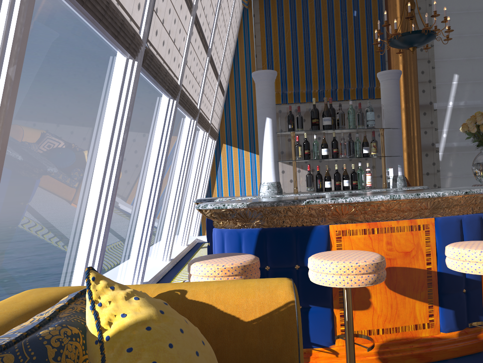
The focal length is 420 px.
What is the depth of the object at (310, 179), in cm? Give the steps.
Edges: (308, 164), (310, 191)
Physical size ≈ 24.4 cm
Size in pixels = √((310 − 308)² + (191 − 164)²) = 27 px
Depth = focal length × physical size ÷ size in pixels = 420 × 24.4 ÷ 27 = 379.6 cm
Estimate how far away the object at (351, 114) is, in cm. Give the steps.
Edges: (351, 100), (352, 128)
Physical size ≈ 26.2 cm
Size in pixels = √((352 − 351)² + (128 − 100)²) = 28 px
Depth = focal length × physical size ÷ size in pixels = 420 × 26.2 ÷ 28 = 393.0 cm
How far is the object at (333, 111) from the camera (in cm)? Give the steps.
Edges: (330, 97), (334, 129)
Physical size ≈ 29.9 cm
Size in pixels = √((334 − 330)² + (129 − 97)²) = 32 px
Depth = focal length × physical size ÷ size in pixels = 420 × 29.9 ÷ 32 = 392.4 cm
